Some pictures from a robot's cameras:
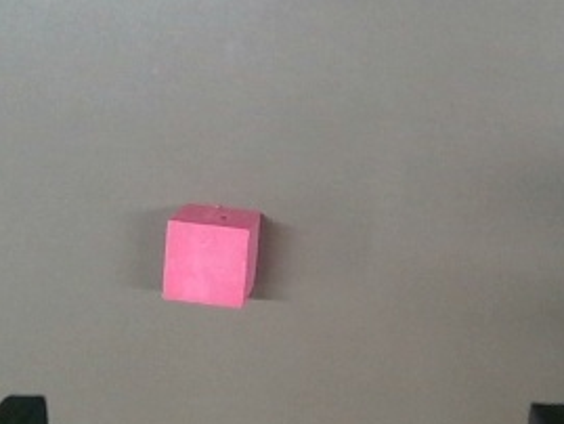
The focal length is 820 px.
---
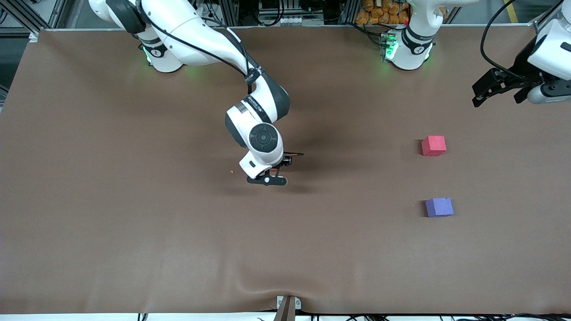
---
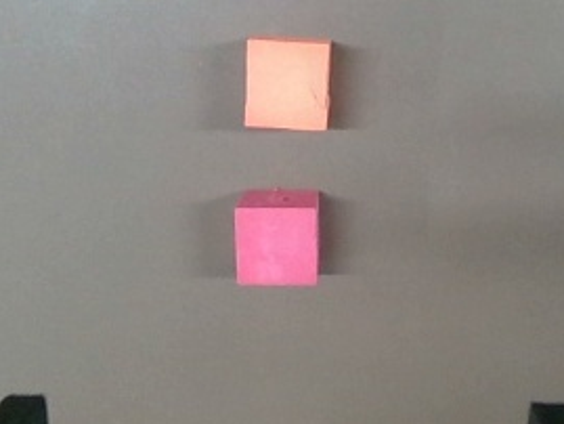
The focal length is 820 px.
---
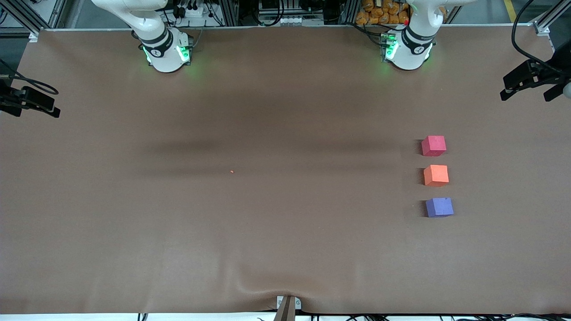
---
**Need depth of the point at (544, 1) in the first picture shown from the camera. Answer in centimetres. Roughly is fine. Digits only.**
59

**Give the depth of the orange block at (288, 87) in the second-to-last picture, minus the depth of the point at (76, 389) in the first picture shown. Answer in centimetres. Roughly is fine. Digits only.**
-11

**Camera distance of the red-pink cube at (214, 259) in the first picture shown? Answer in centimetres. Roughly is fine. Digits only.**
60

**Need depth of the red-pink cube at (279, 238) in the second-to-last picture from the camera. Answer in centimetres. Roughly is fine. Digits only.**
61

